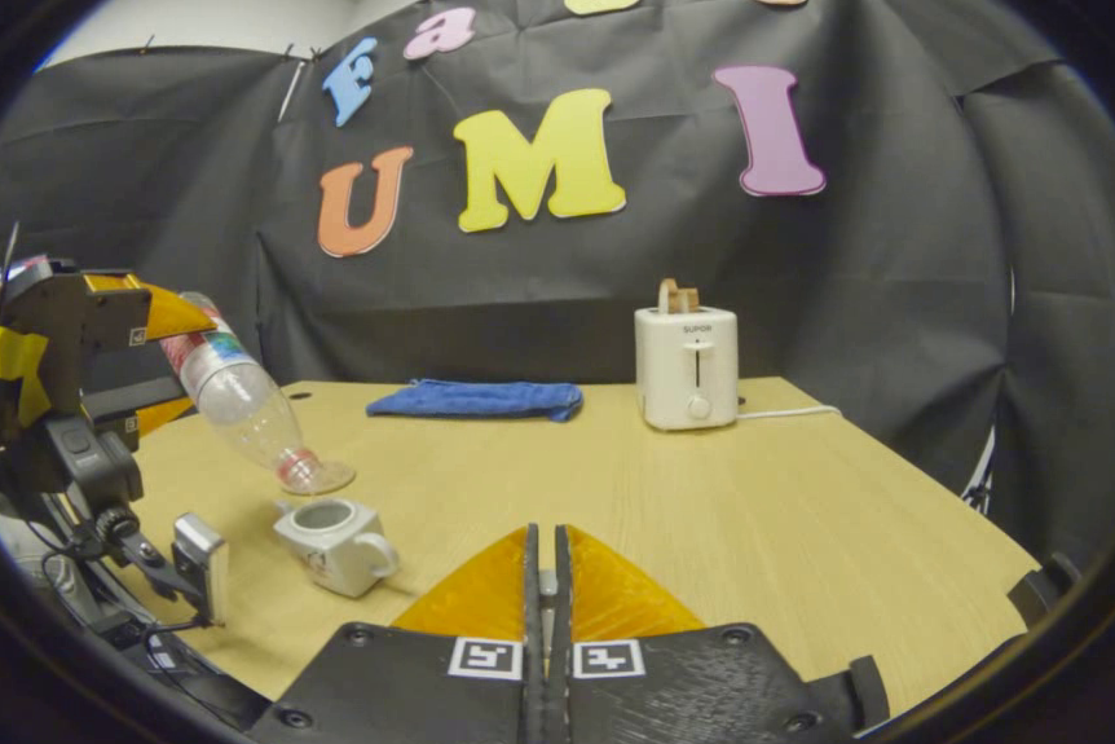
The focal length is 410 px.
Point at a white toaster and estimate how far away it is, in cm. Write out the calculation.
Location: (684, 338)
Edge pixels: (637, 366), (737, 362)
Apparent size = sqrt((737 - 637)**2 + (366 - 362)**2) = 100 px
Actual size ~ 12.9 cm
Distance = focal length * actual size / apparent size = 410 * 12.9 / 100 = 52.9 cm
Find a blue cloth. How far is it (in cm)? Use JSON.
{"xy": [431, 399], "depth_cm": 67.0}
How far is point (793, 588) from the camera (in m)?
0.185
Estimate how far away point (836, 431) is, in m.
0.425
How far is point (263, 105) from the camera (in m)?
0.919
